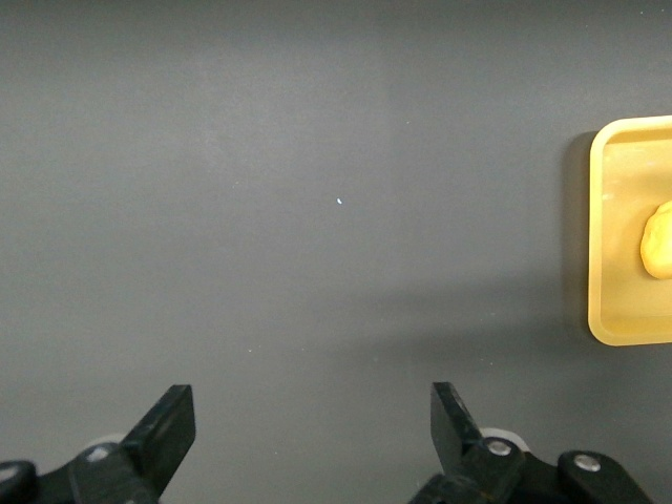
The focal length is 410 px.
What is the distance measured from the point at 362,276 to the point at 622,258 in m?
0.32

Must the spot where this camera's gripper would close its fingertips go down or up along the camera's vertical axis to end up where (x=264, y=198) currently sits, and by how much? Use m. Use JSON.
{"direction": "up", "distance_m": 0.132}

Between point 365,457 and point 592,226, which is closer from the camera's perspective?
point 592,226

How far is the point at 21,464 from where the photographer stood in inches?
4.02

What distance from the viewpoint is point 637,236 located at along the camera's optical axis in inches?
19.36

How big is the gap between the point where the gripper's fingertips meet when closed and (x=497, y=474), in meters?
0.09

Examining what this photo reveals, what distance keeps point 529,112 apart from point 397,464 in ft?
1.56

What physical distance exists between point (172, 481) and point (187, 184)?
15.64 inches

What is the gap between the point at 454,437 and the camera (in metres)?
0.12

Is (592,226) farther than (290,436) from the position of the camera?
No

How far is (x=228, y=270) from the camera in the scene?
506mm

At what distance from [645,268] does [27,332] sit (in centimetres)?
76.6

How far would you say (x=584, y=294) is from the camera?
506 millimetres

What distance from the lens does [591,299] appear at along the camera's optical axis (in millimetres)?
482

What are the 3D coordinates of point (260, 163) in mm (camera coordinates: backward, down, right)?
(-488, -112, -94)

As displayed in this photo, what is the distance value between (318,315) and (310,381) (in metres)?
0.09

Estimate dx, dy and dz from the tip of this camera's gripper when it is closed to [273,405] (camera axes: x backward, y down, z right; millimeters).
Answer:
(-365, 132, -75)

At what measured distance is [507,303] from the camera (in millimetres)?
508

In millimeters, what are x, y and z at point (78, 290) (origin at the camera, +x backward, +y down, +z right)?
(-510, 43, -330)

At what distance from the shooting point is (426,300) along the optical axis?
50.9 centimetres

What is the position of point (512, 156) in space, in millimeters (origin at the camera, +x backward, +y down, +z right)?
(-485, -119, 208)

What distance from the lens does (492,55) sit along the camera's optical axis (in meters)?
0.47

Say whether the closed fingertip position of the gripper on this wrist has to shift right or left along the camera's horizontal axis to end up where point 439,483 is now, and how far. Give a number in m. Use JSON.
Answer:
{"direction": "right", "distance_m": 0.032}

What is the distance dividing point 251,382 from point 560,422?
40.7 centimetres
